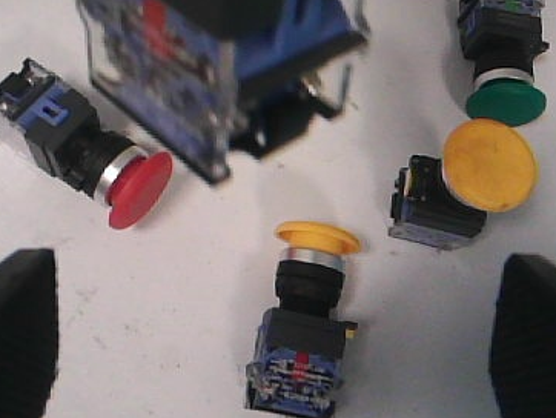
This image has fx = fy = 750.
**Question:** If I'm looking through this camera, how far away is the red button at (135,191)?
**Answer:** Around 30.9 cm.

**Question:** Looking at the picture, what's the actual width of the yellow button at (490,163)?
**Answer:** Around 3.9 cm.

